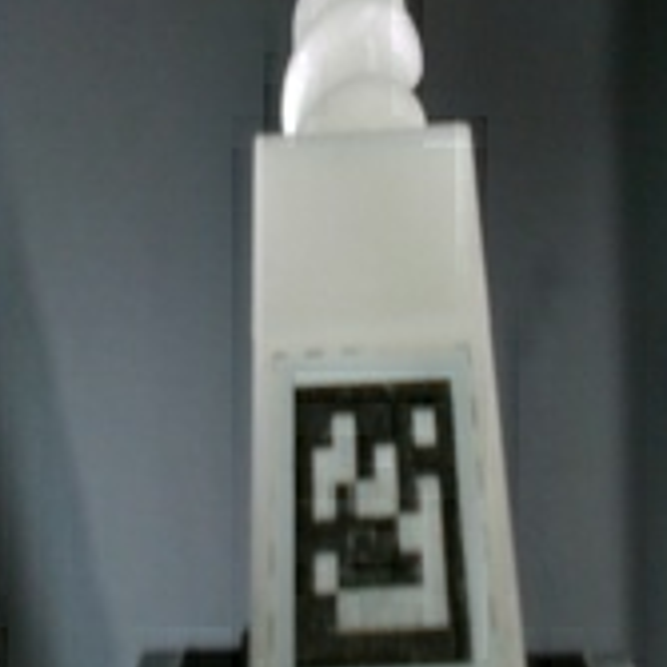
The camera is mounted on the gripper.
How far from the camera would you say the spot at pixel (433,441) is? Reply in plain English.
I'd say 74 mm.
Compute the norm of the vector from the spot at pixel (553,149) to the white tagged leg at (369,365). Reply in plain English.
It comes to 78 mm.
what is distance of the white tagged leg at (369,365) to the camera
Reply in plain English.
76 mm from the camera.
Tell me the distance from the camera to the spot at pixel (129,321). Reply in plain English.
The spot at pixel (129,321) sits about 151 mm away.
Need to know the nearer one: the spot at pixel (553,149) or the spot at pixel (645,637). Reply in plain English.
Closer: the spot at pixel (553,149)
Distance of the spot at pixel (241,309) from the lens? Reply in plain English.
148 mm, roughly.
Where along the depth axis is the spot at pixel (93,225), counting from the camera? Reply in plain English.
147 mm, roughly.
